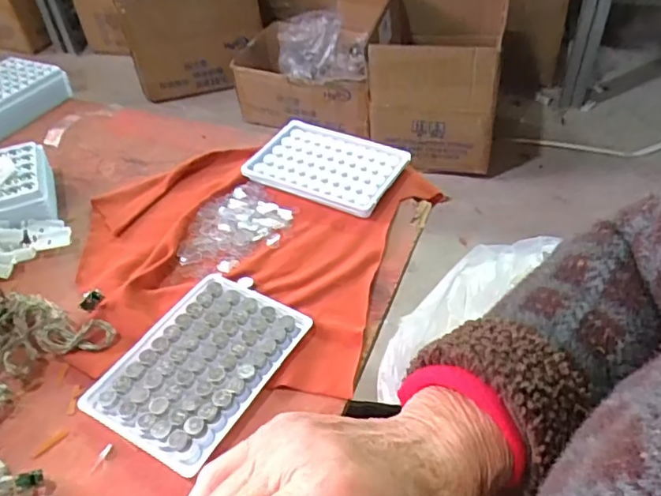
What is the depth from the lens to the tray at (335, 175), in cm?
51.8
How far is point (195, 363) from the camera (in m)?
0.369
